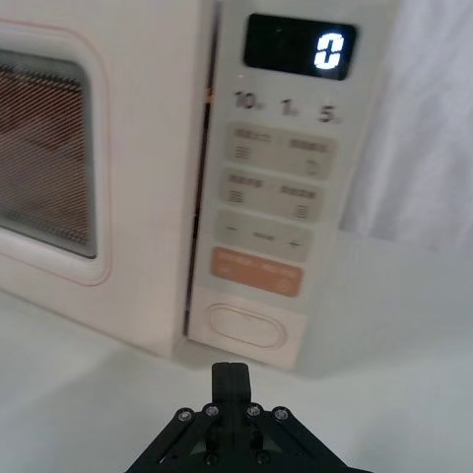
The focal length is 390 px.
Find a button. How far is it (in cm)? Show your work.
Position in the image: (236, 266)
Edges: (211, 261), (300, 284)
Apparent span = sqrt((300 - 211)^2 + (284 - 261)^2) = 92 px
True span: about 5.8 cm
Depth = focal length * true span / apparent span = 390 * 5.8 / 92 = 24.6 cm
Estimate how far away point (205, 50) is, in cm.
19.4
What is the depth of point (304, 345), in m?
0.322
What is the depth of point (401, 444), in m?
0.252
